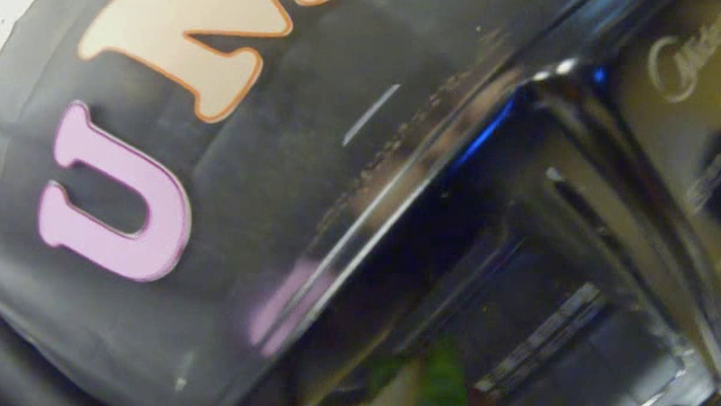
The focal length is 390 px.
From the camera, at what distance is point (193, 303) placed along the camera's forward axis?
641 mm

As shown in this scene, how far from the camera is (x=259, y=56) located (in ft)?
1.602

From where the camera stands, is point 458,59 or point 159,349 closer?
point 458,59

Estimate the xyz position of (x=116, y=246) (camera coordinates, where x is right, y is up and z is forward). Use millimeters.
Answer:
(-439, -61, 593)

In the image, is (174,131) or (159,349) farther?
(159,349)

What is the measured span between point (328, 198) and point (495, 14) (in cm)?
39.9

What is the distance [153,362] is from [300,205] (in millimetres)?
500

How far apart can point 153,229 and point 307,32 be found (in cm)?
41.7

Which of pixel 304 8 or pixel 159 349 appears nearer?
pixel 304 8

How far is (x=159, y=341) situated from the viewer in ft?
2.144

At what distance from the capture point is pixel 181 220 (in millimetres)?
583

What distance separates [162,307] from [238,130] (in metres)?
0.395

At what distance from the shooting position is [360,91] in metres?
0.520

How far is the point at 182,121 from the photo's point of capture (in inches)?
20.35

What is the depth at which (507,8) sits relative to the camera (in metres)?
0.474

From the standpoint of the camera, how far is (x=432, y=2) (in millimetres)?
472

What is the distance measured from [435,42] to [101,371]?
0.941 metres

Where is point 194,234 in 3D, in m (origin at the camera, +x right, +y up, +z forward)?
(-0.271, -0.047, 0.592)

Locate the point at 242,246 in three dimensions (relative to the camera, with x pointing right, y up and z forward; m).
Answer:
(-0.192, -0.073, 0.604)

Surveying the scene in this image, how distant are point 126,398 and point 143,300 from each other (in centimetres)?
30.7

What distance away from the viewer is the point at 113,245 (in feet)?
1.943
